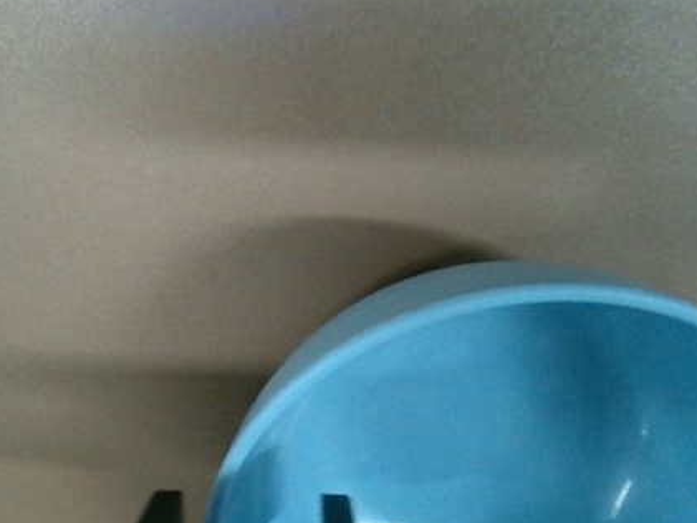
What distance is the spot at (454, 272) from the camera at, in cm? approx. 14.5 cm
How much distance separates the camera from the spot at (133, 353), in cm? approx. 17.5 cm
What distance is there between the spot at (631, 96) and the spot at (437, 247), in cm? approx. 5.7 cm
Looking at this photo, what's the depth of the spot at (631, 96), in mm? approx. 161 mm
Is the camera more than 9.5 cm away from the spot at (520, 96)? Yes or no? yes
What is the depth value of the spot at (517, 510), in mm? approx. 193 mm
